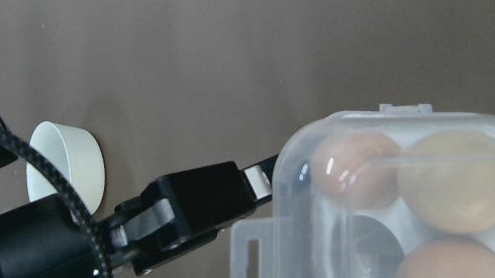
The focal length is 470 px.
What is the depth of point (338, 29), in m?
0.280
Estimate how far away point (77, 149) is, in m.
0.475
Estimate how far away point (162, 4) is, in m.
0.421
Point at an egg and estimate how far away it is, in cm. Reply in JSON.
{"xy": [457, 179], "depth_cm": 18.3}
